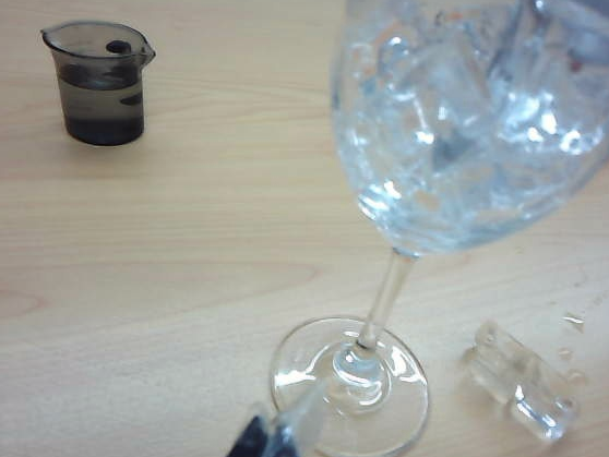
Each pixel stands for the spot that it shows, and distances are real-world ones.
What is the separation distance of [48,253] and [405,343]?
0.19 meters

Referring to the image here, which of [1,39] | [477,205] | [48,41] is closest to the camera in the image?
[477,205]

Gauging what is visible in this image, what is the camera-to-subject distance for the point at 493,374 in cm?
24.2

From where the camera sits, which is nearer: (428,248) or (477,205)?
(477,205)

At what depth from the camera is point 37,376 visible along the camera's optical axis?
20.3 centimetres

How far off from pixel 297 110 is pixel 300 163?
0.08 meters

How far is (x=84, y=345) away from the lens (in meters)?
0.22

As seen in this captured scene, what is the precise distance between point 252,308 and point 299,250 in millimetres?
53

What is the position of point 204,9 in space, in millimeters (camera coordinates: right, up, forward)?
(-110, 242, 557)

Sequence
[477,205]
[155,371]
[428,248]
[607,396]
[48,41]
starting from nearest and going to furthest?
1. [477,205]
2. [428,248]
3. [155,371]
4. [607,396]
5. [48,41]

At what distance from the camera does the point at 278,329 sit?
241 mm

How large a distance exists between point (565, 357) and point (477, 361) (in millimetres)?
53

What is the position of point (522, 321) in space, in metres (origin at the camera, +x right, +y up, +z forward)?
(0.122, -0.052, 0.275)

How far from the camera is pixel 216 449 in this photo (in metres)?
0.19

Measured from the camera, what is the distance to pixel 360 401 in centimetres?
21.7

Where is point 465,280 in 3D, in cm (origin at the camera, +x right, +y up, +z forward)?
(9.6, -3.1, 29.2)

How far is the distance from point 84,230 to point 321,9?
477 mm

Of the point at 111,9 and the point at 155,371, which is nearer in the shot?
the point at 155,371

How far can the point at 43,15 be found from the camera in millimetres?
470

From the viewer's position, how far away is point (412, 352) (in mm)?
244

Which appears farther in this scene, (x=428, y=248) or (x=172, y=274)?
(x=172, y=274)

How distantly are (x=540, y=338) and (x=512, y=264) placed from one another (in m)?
0.06

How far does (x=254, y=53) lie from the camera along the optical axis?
19.35 inches
